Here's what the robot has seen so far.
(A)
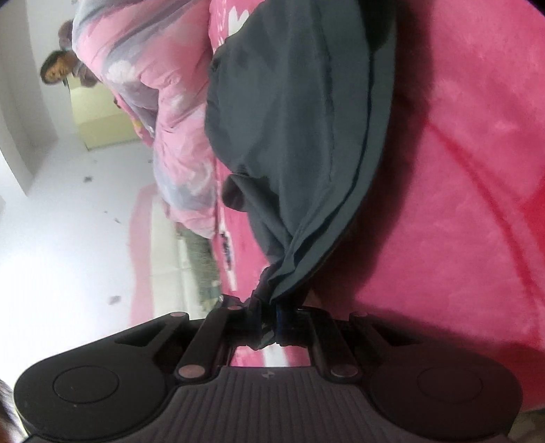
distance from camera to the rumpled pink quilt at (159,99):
66.8 cm
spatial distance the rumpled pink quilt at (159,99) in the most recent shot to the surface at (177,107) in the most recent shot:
6.5 cm
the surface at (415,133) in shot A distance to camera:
7.6 cm
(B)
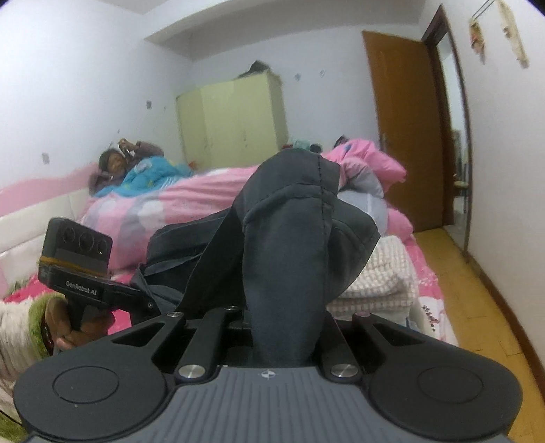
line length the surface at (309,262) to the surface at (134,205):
105.8 cm
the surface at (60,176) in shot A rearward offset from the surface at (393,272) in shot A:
173.7 cm
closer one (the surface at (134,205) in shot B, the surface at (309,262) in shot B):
The surface at (309,262) in shot B
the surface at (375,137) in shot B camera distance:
222.2 cm
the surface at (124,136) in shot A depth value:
205.7 cm
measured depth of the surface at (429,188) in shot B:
206.0 cm
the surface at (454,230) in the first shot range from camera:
6.7 cm
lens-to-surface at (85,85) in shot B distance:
141.7 cm
